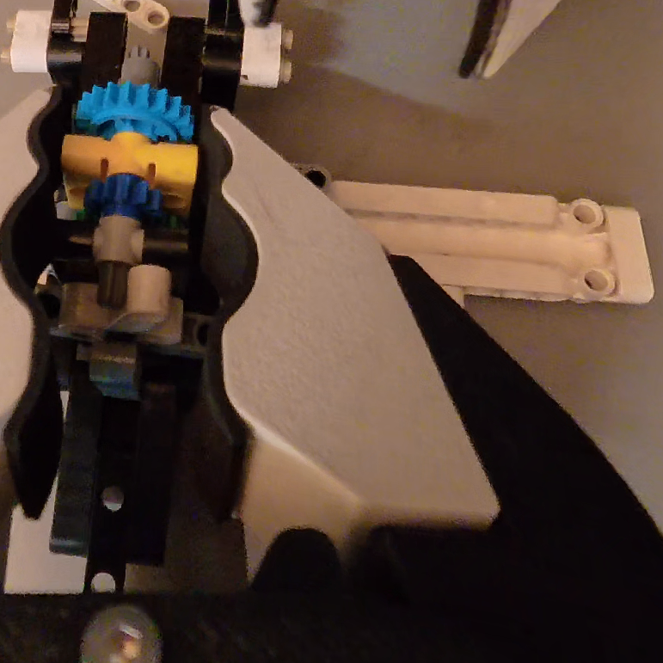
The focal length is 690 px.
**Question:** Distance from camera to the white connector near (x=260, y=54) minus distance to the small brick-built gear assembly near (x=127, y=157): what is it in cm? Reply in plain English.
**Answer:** Something like 2.7 cm.

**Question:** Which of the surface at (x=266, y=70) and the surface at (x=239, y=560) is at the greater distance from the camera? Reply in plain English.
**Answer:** My answer is the surface at (x=239, y=560).

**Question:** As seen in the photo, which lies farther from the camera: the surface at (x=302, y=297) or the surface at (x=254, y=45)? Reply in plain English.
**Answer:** The surface at (x=254, y=45) is further away.

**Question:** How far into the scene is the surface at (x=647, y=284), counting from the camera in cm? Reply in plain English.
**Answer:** 19.2 cm.

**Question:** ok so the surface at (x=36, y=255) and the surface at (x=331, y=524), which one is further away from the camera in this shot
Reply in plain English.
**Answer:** Farther: the surface at (x=36, y=255)

